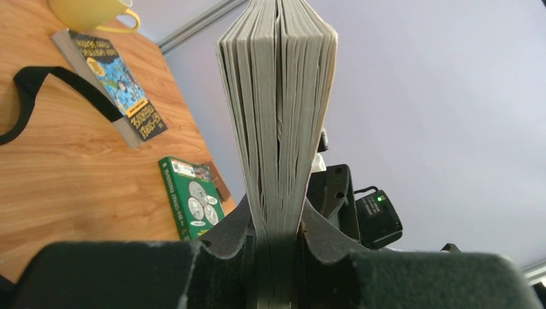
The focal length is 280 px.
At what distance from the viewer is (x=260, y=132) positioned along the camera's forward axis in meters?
0.071

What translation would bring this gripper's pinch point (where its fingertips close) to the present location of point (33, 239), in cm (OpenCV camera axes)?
(-23.0, 6.0, 11.1)

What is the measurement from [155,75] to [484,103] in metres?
0.829

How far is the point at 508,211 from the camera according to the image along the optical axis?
2.250 ft

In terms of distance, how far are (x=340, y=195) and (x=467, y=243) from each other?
628 millimetres

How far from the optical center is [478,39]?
699mm

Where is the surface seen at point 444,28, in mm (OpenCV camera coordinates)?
(431, -335, 713)

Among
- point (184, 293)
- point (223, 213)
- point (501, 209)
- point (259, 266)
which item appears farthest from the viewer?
point (501, 209)

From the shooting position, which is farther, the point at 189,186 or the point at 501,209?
the point at 501,209

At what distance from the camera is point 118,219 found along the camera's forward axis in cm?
36.4

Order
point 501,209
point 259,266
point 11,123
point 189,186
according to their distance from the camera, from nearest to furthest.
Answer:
point 259,266 < point 11,123 < point 189,186 < point 501,209

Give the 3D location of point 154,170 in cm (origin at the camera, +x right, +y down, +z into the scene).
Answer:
(-22.0, 2.3, 49.2)

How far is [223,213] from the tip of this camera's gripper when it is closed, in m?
0.474

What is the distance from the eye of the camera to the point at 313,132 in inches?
2.82

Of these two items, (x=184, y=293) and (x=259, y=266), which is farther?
(x=259, y=266)

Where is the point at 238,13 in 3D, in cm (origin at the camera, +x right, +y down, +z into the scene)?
(-11.7, -42.4, 81.9)

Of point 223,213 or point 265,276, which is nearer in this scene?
point 265,276

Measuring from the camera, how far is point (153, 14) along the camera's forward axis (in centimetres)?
71.0

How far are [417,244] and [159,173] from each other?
0.651 metres

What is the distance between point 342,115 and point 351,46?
0.623 ft

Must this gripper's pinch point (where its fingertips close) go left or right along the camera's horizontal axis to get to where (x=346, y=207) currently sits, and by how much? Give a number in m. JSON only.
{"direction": "right", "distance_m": 0.070}

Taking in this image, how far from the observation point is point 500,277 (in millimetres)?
32

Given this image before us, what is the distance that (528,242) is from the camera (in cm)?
67.9

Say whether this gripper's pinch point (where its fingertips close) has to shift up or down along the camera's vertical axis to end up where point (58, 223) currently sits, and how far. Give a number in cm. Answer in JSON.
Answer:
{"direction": "down", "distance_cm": 5.2}

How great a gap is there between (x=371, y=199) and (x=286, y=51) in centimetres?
31.5

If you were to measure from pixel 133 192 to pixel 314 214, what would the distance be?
1.290 ft

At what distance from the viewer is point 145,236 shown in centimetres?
39.4
